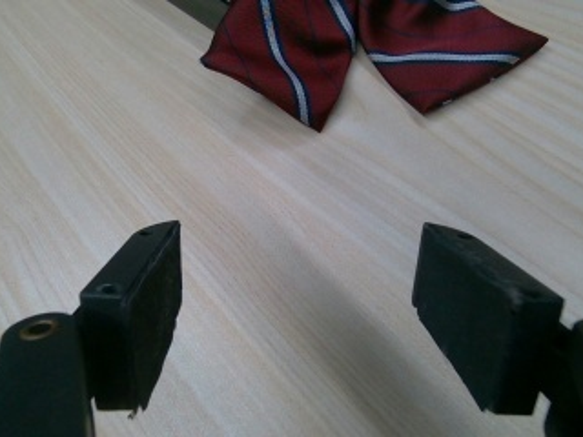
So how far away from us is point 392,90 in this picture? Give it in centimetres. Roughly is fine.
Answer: 19 cm
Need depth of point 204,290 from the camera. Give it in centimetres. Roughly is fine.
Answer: 16 cm
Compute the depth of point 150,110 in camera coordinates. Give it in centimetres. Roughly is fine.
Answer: 20 cm
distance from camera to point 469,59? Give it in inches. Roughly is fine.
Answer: 7 in
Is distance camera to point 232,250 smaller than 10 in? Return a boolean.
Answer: true
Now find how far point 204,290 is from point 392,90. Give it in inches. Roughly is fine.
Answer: 5 in
